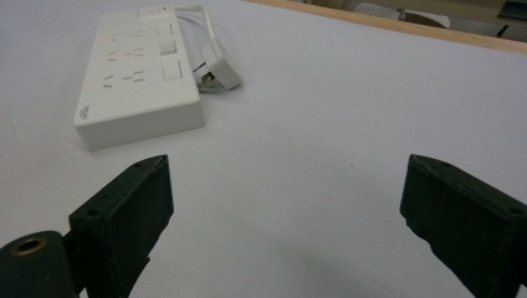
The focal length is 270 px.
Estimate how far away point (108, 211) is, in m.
0.061
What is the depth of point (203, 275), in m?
0.132
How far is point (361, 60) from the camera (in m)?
0.279
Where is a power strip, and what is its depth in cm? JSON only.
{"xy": [138, 106], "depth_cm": 18.9}
